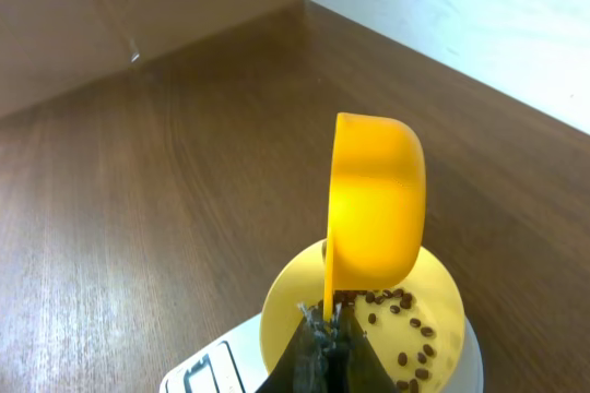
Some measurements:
fingertips—the orange-yellow plastic scoop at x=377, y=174 distance?
Answer: 43 mm.
